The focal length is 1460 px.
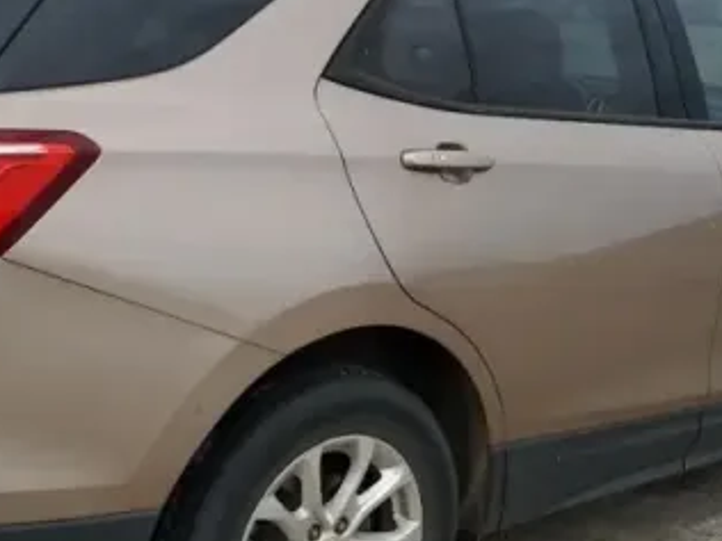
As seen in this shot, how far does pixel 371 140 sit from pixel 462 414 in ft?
2.33

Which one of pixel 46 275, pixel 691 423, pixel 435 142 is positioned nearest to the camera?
pixel 46 275

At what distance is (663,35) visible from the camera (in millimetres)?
3797

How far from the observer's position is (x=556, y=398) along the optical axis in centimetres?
346

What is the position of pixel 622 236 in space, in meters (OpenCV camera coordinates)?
(0.63, -0.08, 3.50)

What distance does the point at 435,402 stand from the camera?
3.30 meters

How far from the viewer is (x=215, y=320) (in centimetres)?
271

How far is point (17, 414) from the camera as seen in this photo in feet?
8.36

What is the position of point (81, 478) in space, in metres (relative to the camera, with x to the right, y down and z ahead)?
(-0.50, 0.37, 2.63)

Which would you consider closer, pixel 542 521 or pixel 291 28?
pixel 291 28

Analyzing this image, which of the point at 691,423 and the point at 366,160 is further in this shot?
the point at 691,423

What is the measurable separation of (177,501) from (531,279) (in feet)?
3.20

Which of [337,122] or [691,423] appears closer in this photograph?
[337,122]

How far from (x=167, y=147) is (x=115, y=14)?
0.93 ft

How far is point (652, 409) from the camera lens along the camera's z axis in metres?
3.74

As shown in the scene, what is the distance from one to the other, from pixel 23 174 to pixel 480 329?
1.13 m

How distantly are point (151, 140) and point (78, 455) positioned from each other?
59cm

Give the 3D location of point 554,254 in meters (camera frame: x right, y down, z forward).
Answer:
(0.44, -0.04, 3.33)

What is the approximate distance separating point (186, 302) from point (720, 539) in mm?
2245

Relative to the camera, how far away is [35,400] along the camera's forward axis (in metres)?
2.56

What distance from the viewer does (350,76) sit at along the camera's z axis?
119 inches

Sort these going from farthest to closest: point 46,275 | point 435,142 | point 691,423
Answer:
1. point 691,423
2. point 435,142
3. point 46,275

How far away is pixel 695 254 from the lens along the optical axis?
12.2 ft
